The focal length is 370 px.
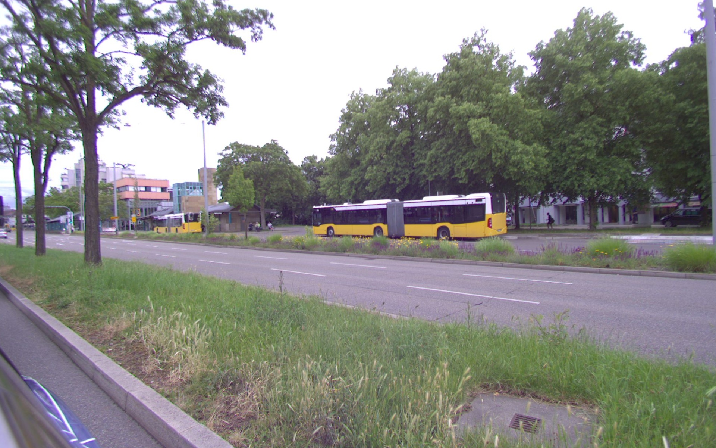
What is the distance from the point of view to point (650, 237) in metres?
22.0

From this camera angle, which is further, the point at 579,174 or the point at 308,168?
the point at 308,168

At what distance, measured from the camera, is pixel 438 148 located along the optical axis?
2783cm

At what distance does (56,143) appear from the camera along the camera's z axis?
15965 millimetres

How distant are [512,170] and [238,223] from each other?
43417mm

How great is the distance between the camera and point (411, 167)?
1283 inches

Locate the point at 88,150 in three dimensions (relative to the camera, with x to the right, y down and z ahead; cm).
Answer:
(-805, -214, 1137)

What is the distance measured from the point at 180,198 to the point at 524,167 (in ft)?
206

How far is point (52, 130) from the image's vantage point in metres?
14.6

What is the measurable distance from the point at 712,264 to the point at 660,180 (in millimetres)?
20016

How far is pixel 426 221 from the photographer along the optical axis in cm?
2652

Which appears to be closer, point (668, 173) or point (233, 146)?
point (668, 173)

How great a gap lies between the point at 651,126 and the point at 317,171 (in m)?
57.9

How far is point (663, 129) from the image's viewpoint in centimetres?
2414

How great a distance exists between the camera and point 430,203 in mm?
26128

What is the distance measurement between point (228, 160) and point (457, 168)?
3490 cm

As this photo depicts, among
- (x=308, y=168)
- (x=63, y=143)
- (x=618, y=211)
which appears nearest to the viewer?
(x=63, y=143)

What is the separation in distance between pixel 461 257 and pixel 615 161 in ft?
57.4

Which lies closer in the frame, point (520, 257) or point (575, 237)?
point (520, 257)

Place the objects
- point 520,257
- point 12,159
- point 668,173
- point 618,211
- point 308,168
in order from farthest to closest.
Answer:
point 308,168, point 618,211, point 668,173, point 12,159, point 520,257

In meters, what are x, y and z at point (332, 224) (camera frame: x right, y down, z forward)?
(-1.83, 0.20, 33.80)

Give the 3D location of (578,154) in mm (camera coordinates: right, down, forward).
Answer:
(15199, -4479, 25048)

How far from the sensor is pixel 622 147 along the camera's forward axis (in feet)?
83.4
